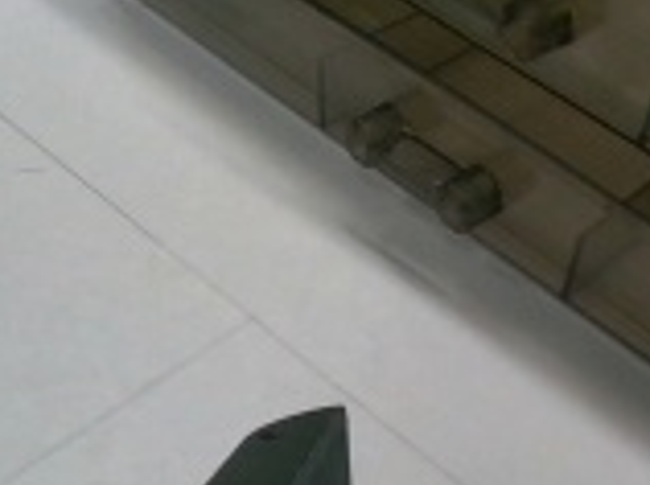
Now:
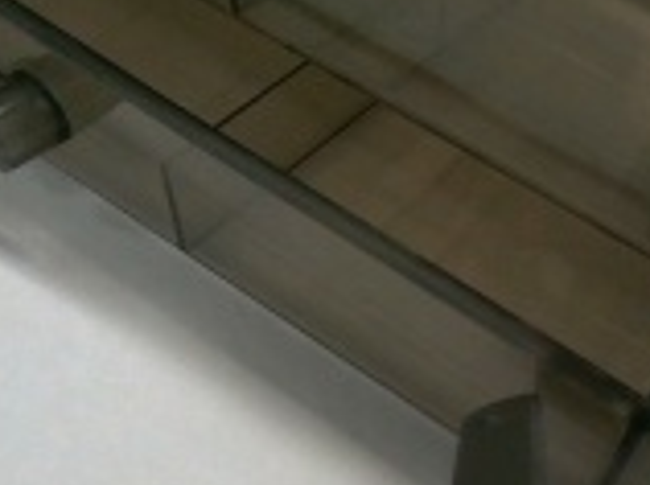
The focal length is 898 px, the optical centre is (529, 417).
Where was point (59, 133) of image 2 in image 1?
[495, 208]
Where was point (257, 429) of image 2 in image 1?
[610, 437]
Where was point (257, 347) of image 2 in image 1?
[604, 377]
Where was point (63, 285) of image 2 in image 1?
[463, 320]
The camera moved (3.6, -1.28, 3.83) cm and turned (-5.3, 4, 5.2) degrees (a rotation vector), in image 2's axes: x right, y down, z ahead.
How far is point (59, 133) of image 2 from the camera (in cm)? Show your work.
Match in image 1: (495, 208)
Lens distortion: small
Corrected for the turn = (495, 208) rotated by (5.3, -4, -5.2) degrees = (407, 124)
Shift in x = 407 - 59 = 348 px
Pixels from centre = 407 - 529 = -122 px
Depth = (focal length * move right - pixels from centre * move ahead) / shift = (898 * 3.6 - (-122) * 3.83) / 348 = (3232.8 - (-467.26)) / 348 = 3700.06 / 348 = 10.6 cm
